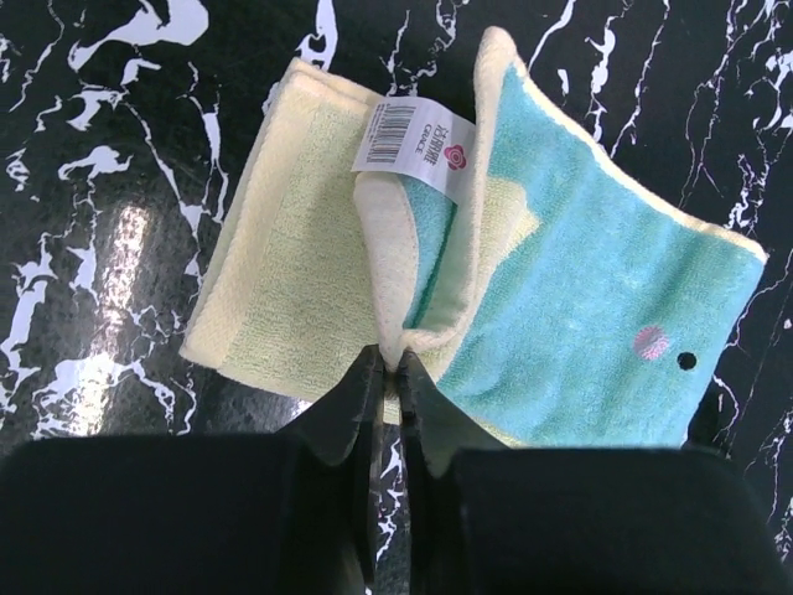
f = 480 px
please estimate depth for the towel at (568, 306)
I need it in inches. Leave out the unit.
8.5
How far does the camera sit from the white label at (414, 139), in inches? Leave out the unit.
6.7
Exercise: find the lateral displacement from the fingertips to the towel at (568, 306). I need it in inches.
right by 3.1
Tell me if the tool tip is pointed at the white label at (414, 139) with no more than 0.9in of miss. Return a boolean.
False
